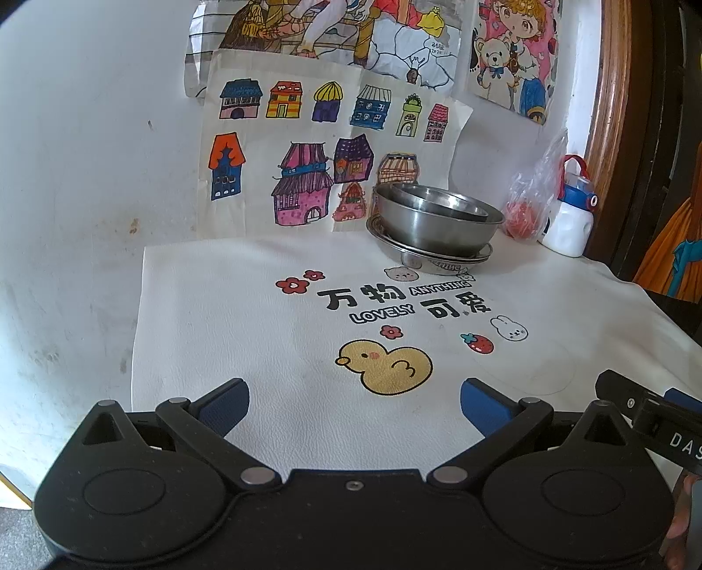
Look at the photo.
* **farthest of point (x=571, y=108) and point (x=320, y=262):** point (x=571, y=108)
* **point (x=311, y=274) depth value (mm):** 345
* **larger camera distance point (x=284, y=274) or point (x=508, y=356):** point (x=284, y=274)
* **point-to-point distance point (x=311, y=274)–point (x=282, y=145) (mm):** 170
